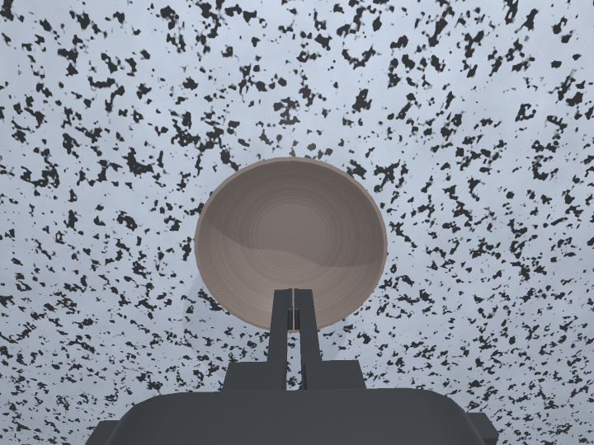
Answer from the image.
**Question:** Gripper aimed at the bowl at x=290, y=240, within 0.01 m? Answer yes or no.
**Answer:** No

**Question:** Gripper aimed at the point at x=337, y=63, within 0.05 m? Answer yes or no.
**Answer:** No

**Question:** The gripper tips — how far from the point at x=222, y=82 in m?
**Answer:** Distance is 0.186 m.

**Question:** To point the jaws dead-on at the point at x=6, y=180, how much should they move horizontally and vertically in the gripper frame in m?
**Answer:** Slide 0.260 m to the left and 0.031 m up.

**Question:** Looking at this photo, what's the depth of the bowl at x=290, y=240 in m?
**Answer:** Close to 0.263 m.

